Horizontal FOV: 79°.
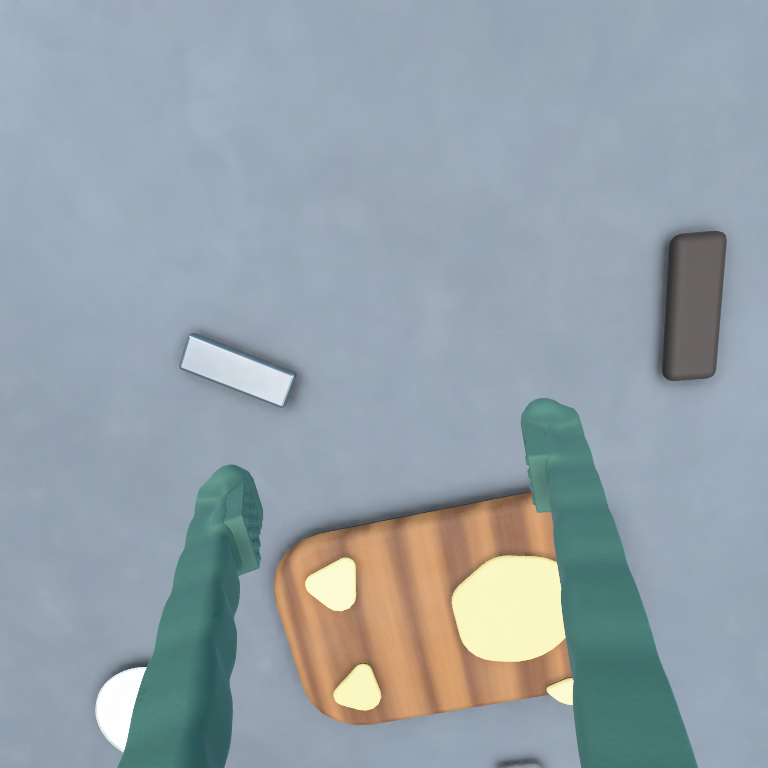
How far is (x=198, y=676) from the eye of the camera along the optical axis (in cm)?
8.0

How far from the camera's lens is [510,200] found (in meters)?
0.310

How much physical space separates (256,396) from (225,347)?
40 millimetres

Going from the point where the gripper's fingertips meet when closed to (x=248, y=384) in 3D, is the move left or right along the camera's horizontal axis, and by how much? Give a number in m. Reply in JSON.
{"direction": "left", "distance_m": 0.098}

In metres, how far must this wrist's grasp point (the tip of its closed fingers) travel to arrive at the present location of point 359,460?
0.186

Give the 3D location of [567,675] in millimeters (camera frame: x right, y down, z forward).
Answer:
(147, 233, 373)

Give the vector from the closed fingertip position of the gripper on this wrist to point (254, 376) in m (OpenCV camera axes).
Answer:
(-0.093, -0.034, 0.159)

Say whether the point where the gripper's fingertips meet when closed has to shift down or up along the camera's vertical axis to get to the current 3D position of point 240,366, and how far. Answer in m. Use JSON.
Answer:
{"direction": "up", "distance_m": 0.041}

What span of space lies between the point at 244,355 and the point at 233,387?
0.025 metres

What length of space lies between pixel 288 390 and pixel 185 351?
76 mm

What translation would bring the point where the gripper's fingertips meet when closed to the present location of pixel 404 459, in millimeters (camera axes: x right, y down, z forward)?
(14, 28, 182)

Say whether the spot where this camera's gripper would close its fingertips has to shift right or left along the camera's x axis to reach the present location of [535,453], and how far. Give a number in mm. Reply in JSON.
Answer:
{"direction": "right", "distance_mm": 41}

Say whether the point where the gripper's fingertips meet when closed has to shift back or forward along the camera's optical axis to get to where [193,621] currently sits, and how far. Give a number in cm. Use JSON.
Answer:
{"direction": "back", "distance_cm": 7.7}

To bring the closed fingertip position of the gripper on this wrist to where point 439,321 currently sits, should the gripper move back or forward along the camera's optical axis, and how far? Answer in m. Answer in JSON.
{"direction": "forward", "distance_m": 0.158}

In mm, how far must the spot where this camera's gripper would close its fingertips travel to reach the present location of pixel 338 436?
182

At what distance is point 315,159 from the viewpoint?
0.306m

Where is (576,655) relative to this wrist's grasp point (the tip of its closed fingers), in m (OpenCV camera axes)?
(0.027, 0.012, -0.102)

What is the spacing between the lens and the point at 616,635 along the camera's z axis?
6.9cm

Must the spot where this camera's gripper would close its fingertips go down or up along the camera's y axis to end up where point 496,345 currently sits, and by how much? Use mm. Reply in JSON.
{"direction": "up", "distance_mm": 56}

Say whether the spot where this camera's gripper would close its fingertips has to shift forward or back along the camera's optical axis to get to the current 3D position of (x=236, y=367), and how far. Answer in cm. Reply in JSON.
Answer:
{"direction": "forward", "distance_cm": 15.7}
